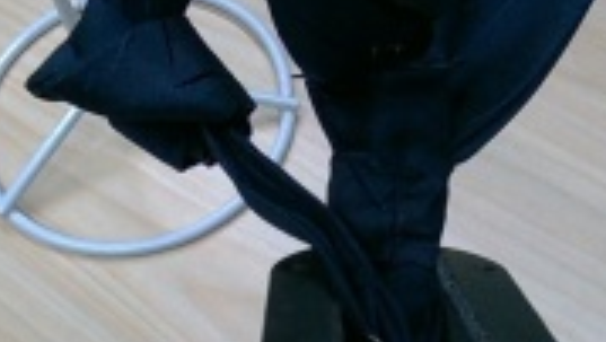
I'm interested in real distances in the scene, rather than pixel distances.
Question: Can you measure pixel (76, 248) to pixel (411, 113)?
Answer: 219 mm

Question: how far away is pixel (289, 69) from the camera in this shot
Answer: 323 mm

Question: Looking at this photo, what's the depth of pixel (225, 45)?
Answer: 334 mm

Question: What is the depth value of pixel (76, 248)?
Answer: 281 mm

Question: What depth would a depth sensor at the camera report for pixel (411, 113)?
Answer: 90 mm

